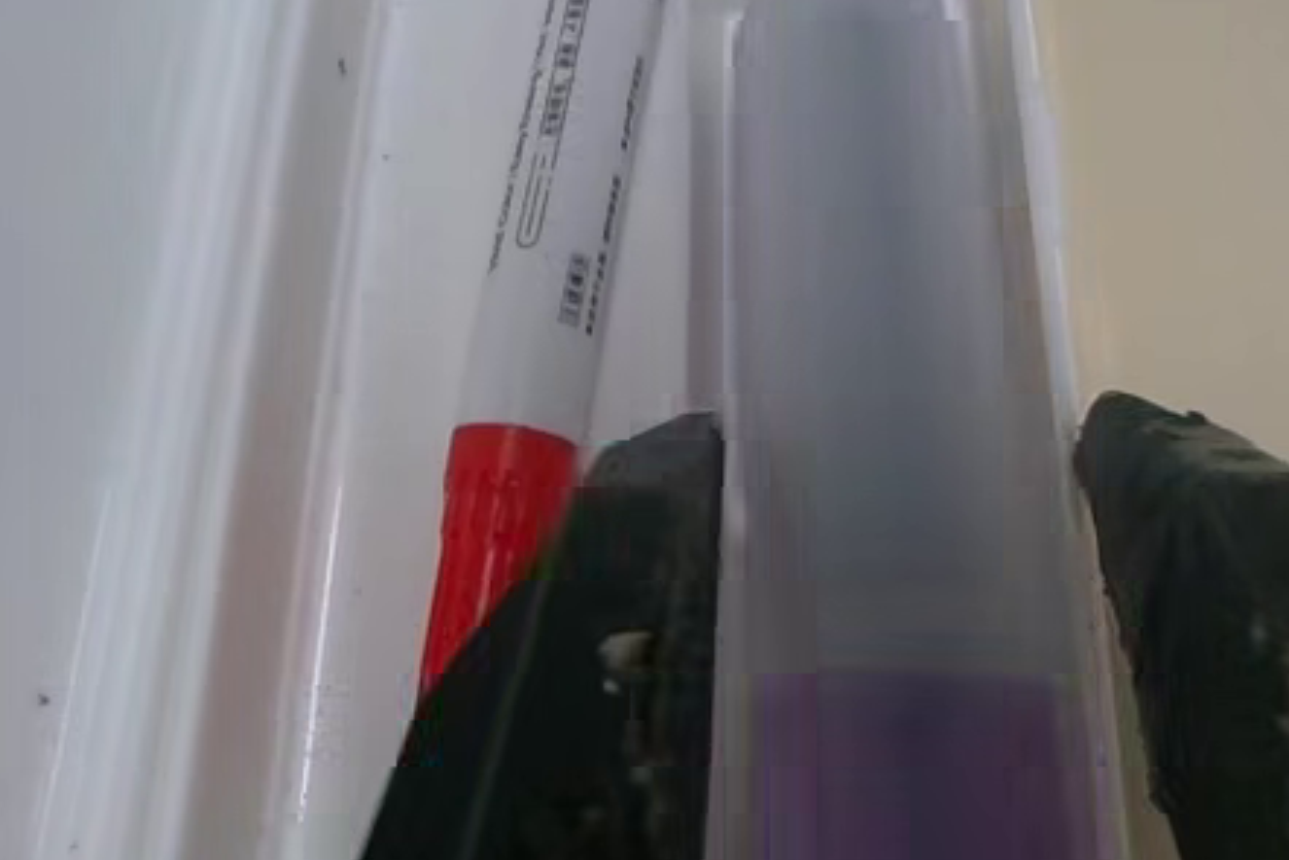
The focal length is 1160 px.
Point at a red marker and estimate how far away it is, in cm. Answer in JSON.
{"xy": [561, 205], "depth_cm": 12.4}
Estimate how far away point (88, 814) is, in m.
0.111
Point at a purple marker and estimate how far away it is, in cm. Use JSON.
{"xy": [890, 613], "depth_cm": 11.0}
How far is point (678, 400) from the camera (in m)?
0.128
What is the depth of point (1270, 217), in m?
0.129
